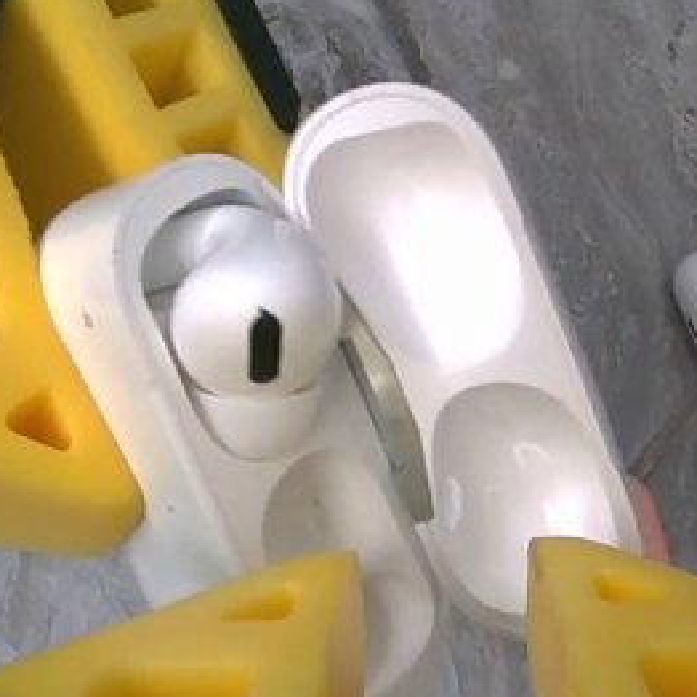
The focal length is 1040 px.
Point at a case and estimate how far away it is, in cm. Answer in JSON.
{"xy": [458, 448], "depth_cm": 10.5}
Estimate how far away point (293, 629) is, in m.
0.075
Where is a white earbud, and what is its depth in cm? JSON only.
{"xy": [256, 304], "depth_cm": 8.9}
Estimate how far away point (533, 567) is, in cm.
8.8
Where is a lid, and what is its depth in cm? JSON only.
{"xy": [397, 184], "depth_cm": 10.3}
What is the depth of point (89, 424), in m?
0.098
